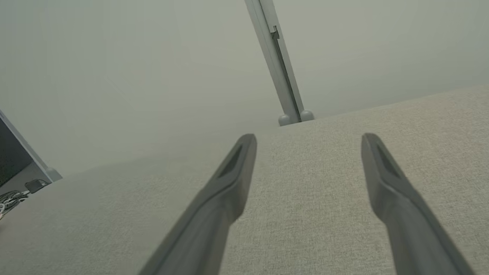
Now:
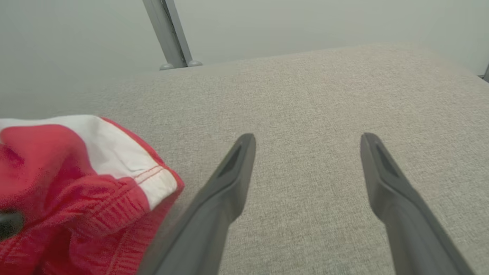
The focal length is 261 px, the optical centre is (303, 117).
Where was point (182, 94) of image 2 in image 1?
[318, 146]
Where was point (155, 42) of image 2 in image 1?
[275, 98]
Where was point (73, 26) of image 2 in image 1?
[218, 91]
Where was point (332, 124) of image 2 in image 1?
[462, 173]
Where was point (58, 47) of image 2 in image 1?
[207, 107]
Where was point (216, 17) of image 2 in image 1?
[324, 72]
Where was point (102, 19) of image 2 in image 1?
[238, 84]
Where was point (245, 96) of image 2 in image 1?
hidden
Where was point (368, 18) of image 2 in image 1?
[473, 54]
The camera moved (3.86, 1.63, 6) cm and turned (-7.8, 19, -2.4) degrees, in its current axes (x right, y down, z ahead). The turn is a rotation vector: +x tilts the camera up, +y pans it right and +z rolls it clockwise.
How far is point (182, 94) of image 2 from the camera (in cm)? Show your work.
Same point in image 1: (318, 146)
Lens distortion: small
Corrected for the turn = (318, 146) rotated by (7.8, -19, 2.4) degrees = (229, 109)
Disparity in x = 229 - 182 = 47 px
Pixels from centre = 229 - 303 = -74 px
Depth = (focal length · move right - pixels from centre · move ahead) / disparity = (261 · 3.86 - (-74) · 6) / 47 = (1007.46 - (-444)) / 47 = 1451.46 / 47 = 30.9 cm
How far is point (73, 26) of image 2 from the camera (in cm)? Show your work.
Same point in image 1: (218, 91)
Lens distortion: too large to triangulate
Depth by eye ≈ 58.8 cm
